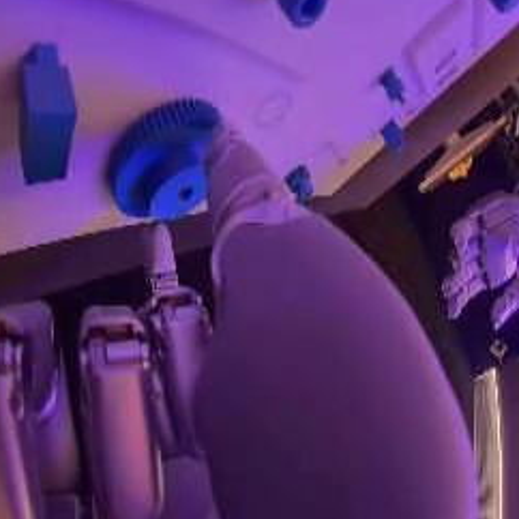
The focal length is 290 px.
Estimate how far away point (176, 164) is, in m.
0.117
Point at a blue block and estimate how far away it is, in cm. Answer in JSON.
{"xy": [48, 101], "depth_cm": 5.7}
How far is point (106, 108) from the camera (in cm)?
9.2
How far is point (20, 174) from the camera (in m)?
0.092
